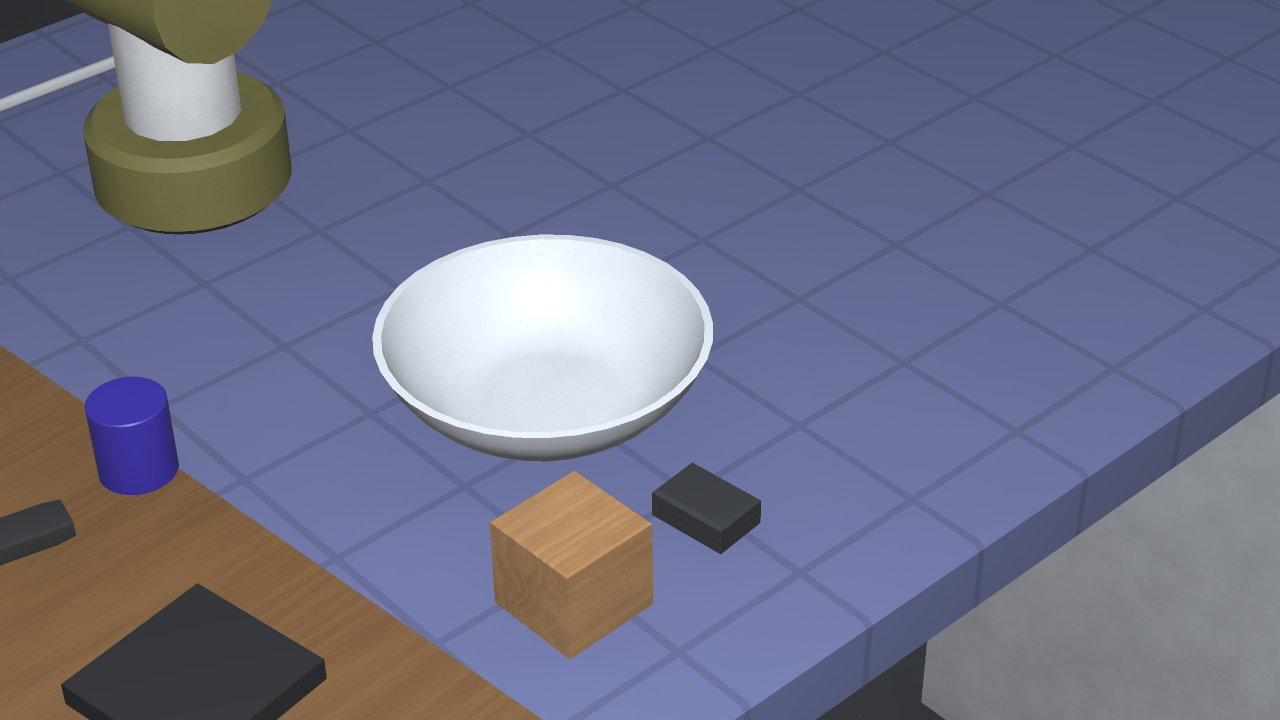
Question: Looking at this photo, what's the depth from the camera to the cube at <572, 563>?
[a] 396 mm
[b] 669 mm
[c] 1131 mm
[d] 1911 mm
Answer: [b]

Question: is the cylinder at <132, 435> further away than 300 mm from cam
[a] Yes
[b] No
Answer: [a]

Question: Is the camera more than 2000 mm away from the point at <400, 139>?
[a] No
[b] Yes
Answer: [a]

